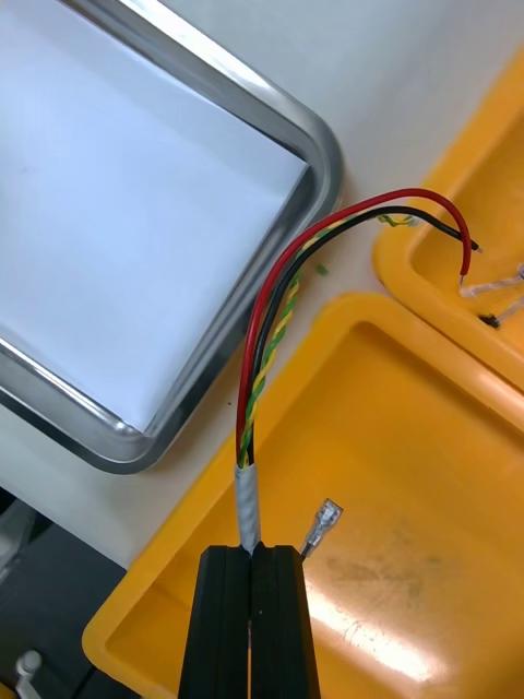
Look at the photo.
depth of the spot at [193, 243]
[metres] 0.277 metres.
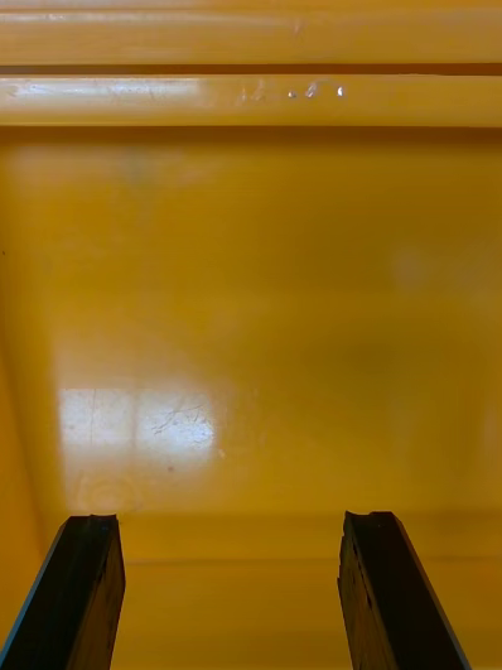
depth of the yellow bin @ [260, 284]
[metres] 0.244 metres.
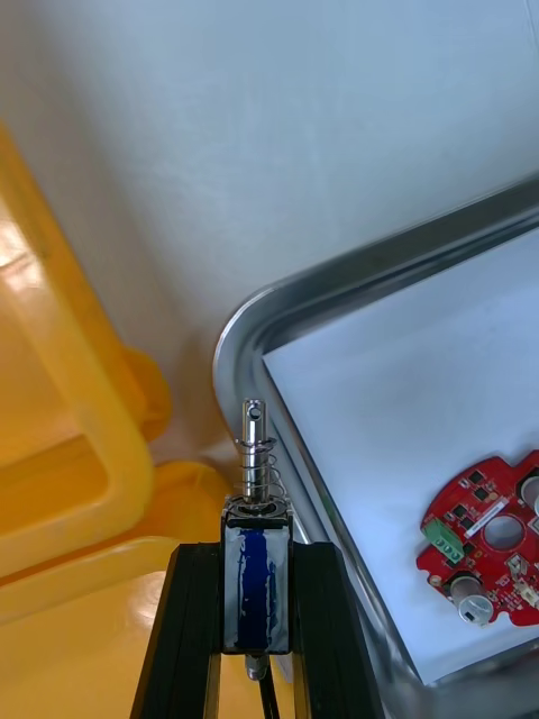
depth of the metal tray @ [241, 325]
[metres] 0.171 metres.
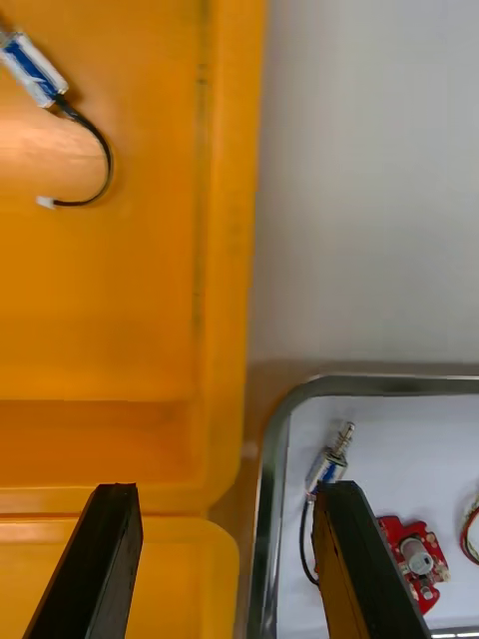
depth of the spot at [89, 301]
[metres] 0.216 metres.
